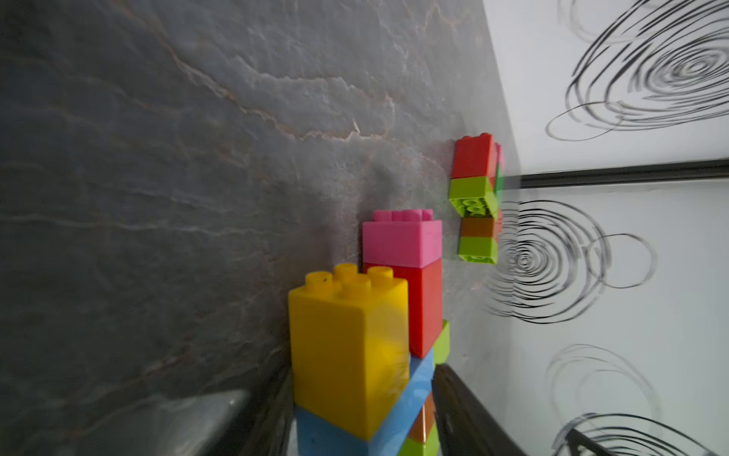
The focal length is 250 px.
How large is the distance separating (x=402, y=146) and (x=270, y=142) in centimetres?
9.4

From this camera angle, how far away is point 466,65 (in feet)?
0.833

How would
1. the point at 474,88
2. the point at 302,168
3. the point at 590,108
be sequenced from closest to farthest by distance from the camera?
the point at 302,168 → the point at 474,88 → the point at 590,108

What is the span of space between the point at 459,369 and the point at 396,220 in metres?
0.243

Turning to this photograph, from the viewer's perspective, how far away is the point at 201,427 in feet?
0.246

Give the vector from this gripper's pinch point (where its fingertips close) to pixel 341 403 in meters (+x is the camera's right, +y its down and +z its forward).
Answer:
(-0.007, -0.001, -0.017)

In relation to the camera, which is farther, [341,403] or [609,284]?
[609,284]

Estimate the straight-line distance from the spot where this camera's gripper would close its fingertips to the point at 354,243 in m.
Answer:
0.054

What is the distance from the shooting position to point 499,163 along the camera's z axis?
26.0 centimetres

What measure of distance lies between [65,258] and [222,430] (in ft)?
0.204

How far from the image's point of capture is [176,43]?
65 mm

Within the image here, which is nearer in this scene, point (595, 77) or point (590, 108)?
point (595, 77)

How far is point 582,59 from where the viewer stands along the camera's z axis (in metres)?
0.388

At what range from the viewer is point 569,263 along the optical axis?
0.657m

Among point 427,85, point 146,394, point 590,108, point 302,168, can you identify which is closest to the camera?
point 146,394

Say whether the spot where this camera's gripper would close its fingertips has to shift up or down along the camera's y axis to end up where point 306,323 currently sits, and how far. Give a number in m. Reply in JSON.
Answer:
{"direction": "up", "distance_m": 0.021}

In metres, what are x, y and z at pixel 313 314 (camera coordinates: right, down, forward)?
(-0.016, 0.026, 0.082)

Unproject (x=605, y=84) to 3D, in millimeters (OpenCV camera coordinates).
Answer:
(404, -224, 424)

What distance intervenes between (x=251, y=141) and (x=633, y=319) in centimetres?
84.0

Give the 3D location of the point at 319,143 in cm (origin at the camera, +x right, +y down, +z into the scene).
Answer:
(-1.8, -3.3, 10.6)

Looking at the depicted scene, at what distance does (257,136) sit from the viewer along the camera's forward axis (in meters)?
0.084

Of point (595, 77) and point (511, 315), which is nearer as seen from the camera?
point (595, 77)

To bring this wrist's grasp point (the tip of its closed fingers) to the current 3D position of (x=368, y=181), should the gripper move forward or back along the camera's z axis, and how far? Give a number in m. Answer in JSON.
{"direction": "forward", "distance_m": 0.040}

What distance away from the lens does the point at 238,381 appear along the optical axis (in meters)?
0.083

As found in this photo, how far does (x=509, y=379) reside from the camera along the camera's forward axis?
2.209 ft

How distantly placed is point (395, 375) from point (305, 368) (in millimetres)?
30

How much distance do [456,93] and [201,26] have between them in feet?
0.722
